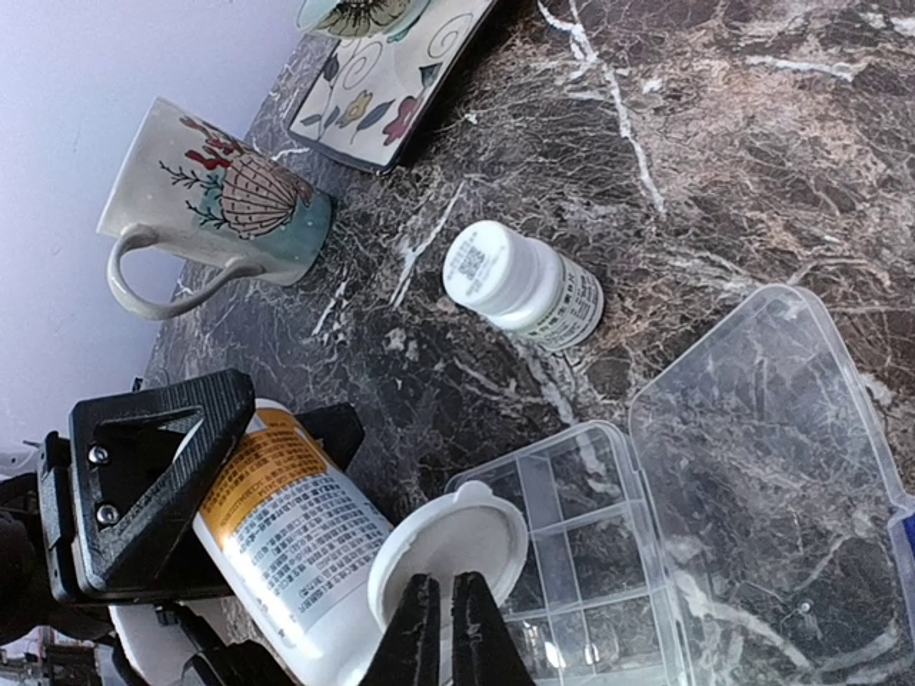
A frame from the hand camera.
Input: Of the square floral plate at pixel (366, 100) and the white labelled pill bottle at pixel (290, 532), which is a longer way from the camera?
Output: the square floral plate
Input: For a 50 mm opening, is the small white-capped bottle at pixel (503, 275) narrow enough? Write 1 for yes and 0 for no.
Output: 1
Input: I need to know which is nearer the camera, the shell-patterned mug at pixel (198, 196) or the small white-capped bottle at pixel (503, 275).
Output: the small white-capped bottle
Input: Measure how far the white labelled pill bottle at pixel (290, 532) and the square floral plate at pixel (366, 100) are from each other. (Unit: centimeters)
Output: about 29.4 cm
